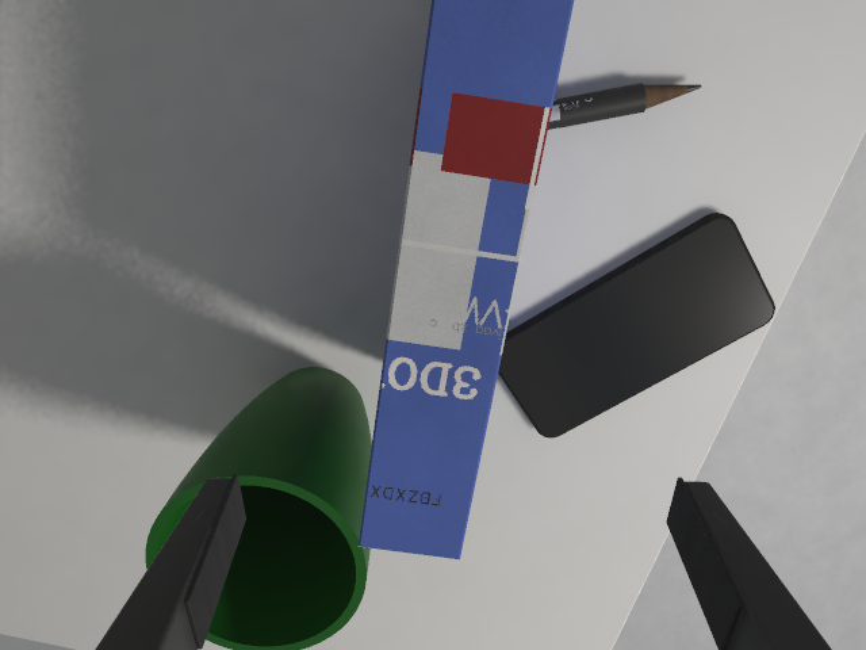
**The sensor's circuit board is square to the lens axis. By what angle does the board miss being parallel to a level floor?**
About 20 deg.

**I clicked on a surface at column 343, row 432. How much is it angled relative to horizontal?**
About 85 deg.

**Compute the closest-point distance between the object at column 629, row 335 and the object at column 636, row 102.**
About 7 centimeters.

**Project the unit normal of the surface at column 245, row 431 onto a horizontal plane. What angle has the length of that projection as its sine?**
About 87 deg.

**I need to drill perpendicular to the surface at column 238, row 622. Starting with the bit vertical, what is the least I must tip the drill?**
About 89 deg.

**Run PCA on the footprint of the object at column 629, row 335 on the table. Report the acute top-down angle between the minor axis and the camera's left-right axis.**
About 56 deg.

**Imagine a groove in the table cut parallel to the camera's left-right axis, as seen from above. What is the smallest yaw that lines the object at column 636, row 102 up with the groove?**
About 11 deg.

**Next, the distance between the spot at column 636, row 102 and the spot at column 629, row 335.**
About 13 centimeters.

